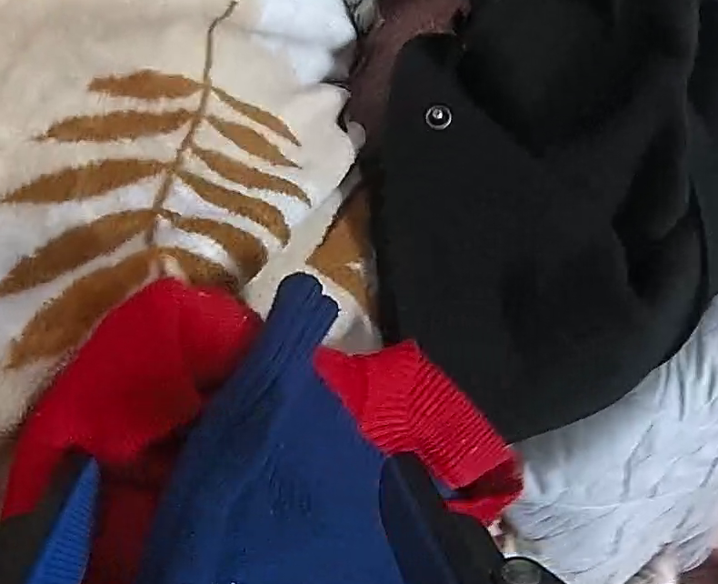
**I'm trying to tell which is farther from the camera, the spot at (388,296) or the spot at (163,102).**
spot at (388,296)

**please estimate depth for the spot at (294,245)
(in centimetres) Leave out the unit.**
22.5

**the depth at the spot at (229,254) (centimetres)? Leave out the unit.**
16.9

**Estimate how far from the lens the spot at (359,11) is. (in centimetres) Leave out the unit.**
27.2

**How much distance separates the camera from the spot at (698,190) (centimetres)? Leave out the unit.**
31.2

